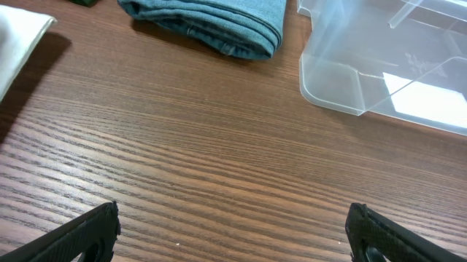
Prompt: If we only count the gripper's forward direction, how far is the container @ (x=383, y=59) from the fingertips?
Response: Approximately 13.4 cm.

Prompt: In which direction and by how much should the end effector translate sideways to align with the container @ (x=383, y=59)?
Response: Right 12.6 cm.

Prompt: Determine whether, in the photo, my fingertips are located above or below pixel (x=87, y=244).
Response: Above.

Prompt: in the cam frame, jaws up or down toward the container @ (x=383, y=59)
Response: Up.

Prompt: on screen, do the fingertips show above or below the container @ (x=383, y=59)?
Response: Below.

